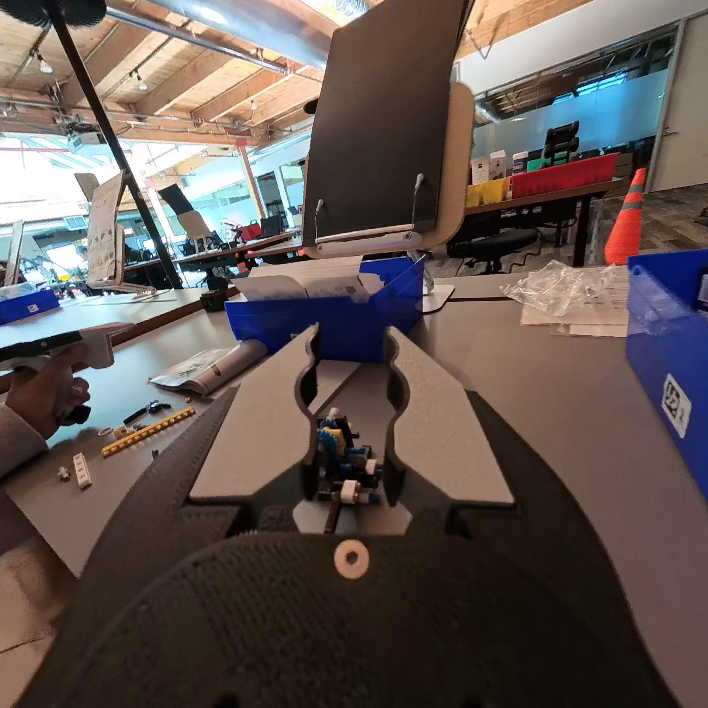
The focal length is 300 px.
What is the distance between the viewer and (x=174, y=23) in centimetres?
353.1

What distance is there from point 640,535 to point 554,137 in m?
2.16

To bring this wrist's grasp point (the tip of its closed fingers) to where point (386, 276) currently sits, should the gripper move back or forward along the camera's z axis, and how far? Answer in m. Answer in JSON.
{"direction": "forward", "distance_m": 0.390}

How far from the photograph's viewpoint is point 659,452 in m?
0.21

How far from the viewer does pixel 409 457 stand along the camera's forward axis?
0.07m

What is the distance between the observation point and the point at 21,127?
14.754ft

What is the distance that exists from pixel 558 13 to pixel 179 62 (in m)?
5.83

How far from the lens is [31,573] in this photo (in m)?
0.23

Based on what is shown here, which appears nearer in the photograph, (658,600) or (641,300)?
(658,600)

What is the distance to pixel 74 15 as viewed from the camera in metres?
1.29

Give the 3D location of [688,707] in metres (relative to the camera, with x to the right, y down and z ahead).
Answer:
(0.131, 0.139, 0.117)

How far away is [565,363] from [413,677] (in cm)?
37.1

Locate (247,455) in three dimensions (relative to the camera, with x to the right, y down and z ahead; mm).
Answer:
(-26, 25, 72)

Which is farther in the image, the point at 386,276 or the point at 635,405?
the point at 386,276

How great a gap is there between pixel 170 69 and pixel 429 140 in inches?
266.61

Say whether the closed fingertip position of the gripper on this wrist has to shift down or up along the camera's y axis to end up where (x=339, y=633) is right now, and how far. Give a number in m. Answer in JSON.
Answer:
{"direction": "down", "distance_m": 0.054}

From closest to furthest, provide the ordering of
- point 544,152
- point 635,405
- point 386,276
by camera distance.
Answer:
point 635,405 < point 386,276 < point 544,152

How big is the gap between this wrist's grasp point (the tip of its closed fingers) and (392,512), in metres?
0.14

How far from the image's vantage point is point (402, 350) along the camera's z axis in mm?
113

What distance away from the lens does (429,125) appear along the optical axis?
456mm

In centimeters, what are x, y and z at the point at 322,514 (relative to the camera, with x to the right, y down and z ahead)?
(-2.4, 12.1, 22.4)

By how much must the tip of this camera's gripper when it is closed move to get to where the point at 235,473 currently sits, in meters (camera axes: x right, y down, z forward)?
(-0.027, 0.042, -0.085)

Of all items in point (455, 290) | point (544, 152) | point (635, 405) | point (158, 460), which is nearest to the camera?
point (158, 460)

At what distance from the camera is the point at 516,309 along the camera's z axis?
0.48 m

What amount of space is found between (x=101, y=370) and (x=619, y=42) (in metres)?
7.66

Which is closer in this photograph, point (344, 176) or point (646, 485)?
point (646, 485)

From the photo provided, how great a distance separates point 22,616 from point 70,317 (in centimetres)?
145.1
